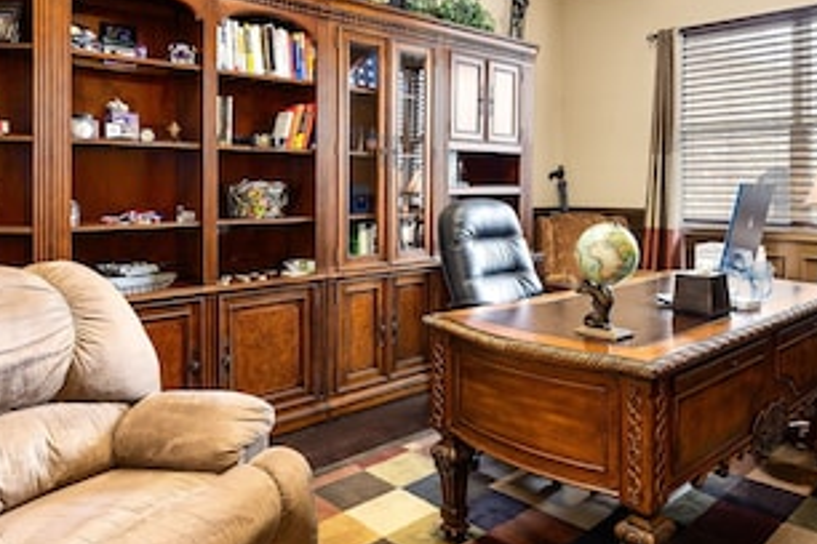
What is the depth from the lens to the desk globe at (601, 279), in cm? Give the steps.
Edges: (606, 221), (606, 341)
True size parallel to the image plane ≈ 35.4 cm
Size in the image = 341 - 221 = 120 px
Focal length ≈ 670 px
Depth = focal length * true size / size in the image = 670 * 35.4 / 120 = 197.7 cm
